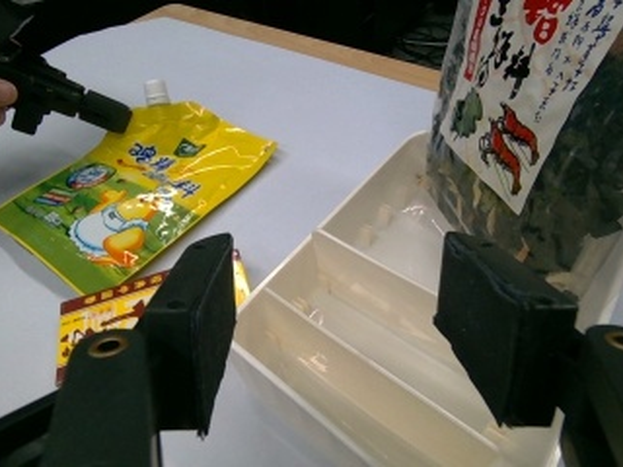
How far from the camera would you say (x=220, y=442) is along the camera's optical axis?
230 mm

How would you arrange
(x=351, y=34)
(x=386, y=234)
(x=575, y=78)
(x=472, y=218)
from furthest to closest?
(x=351, y=34), (x=386, y=234), (x=472, y=218), (x=575, y=78)

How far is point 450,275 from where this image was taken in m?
0.094

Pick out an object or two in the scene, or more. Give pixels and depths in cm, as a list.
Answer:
- leaning seaweed bag [573,127]: 16.3 cm

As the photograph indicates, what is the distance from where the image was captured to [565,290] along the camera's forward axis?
0.589 feet

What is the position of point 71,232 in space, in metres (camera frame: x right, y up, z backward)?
(-0.184, 0.001, -0.317)

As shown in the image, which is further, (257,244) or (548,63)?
(257,244)

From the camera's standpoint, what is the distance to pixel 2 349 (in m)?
0.275

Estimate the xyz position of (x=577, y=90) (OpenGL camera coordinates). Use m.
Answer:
(0.100, 0.054, -0.161)

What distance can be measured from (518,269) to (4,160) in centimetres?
48.4

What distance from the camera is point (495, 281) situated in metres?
0.078

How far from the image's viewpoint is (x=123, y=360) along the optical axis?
0.203ft

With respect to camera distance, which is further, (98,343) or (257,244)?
(257,244)

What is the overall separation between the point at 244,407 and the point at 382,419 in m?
0.078

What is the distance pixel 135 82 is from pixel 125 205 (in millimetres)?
232

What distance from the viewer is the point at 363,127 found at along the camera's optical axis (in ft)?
1.340

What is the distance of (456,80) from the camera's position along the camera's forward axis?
253mm

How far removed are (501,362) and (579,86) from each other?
13.3 centimetres
